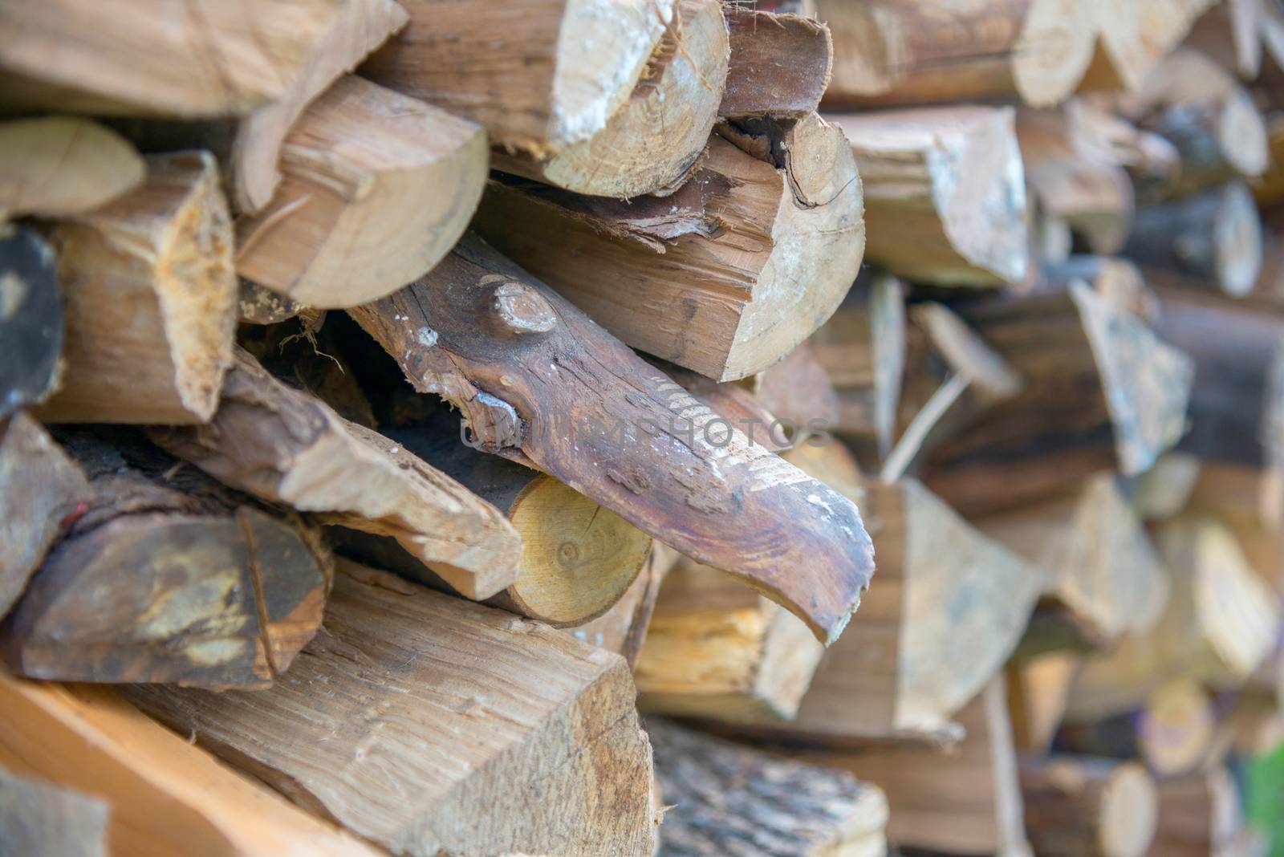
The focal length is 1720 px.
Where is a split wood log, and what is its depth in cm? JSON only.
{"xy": [619, 431], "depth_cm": 79.0}
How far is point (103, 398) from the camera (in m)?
0.70
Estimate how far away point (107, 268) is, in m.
0.68
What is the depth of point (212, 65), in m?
0.65
